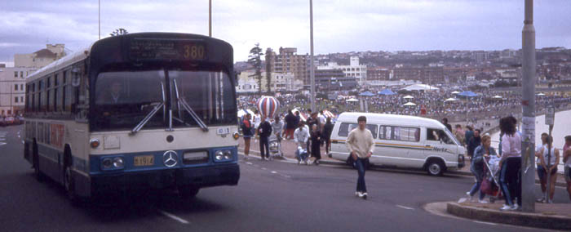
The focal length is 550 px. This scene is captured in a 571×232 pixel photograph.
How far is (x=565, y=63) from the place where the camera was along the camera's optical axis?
5344 cm

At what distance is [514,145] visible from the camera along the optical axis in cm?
935

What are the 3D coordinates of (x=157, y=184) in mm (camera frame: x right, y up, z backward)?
(-1971, -1052, -8438)

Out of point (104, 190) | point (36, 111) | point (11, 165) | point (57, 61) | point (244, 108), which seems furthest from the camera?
point (244, 108)

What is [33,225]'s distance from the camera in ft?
28.1

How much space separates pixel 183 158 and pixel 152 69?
58.0 inches

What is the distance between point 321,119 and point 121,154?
20.5m

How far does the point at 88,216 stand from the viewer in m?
9.14

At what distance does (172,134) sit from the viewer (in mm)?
8578

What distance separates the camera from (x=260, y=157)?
2272cm

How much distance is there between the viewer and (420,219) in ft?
30.2

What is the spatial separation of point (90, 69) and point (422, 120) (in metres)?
12.8

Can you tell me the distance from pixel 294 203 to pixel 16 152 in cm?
1941

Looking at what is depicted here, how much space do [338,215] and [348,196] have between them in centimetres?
273

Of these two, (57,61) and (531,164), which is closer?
(531,164)

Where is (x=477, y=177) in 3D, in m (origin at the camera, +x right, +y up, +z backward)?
(3.96, -1.27, -11.25)

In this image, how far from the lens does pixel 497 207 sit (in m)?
9.96

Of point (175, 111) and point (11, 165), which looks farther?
point (11, 165)

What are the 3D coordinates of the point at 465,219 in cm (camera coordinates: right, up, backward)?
(314, -180, -954)

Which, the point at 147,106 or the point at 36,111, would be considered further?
the point at 36,111

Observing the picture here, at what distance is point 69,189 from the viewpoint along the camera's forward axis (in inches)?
396

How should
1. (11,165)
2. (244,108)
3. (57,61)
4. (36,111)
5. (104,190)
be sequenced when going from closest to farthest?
(104,190) < (57,61) < (36,111) < (11,165) < (244,108)

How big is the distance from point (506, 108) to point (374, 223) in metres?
37.4
